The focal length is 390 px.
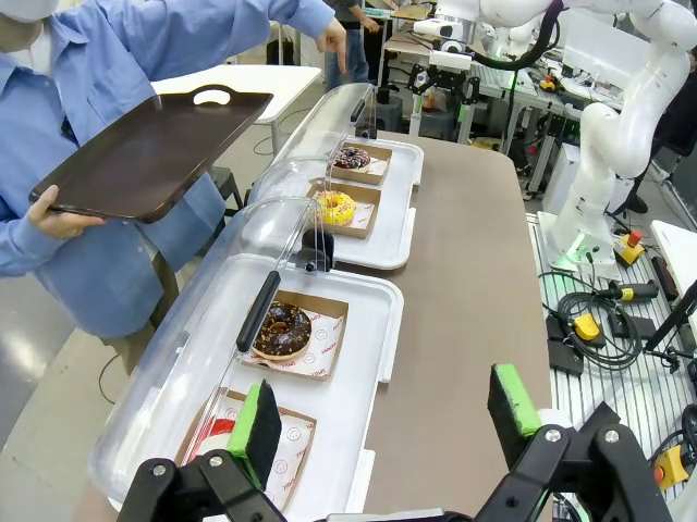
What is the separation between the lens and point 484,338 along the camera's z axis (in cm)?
64.8

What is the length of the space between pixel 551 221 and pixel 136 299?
4.381ft

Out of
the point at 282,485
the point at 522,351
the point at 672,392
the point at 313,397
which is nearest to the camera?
the point at 282,485

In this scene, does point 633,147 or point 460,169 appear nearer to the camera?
point 633,147

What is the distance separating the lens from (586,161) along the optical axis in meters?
0.997

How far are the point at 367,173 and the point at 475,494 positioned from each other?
75.5 cm

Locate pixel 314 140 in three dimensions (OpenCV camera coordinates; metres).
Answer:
(-0.053, -0.265, 0.782)

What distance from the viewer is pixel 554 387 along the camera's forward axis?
0.758m

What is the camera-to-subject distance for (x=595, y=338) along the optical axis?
87.5 centimetres

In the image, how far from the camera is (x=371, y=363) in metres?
0.575

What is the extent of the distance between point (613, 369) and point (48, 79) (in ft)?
4.345

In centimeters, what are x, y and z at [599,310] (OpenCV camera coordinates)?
(76.6, 12.1, 99.0)

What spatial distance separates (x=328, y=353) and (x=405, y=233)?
0.344 m

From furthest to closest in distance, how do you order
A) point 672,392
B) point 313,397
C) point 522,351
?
point 672,392 > point 522,351 > point 313,397

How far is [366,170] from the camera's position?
101.1cm

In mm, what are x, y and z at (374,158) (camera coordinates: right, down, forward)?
(96, -315, 1084)

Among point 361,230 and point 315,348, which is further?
point 361,230

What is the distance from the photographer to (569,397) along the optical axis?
2.435 ft

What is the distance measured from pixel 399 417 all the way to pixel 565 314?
673mm

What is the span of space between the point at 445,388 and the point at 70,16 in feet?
2.817

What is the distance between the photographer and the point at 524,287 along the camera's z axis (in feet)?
2.505

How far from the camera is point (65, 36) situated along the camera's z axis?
16.80 inches

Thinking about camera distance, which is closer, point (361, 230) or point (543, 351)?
point (543, 351)
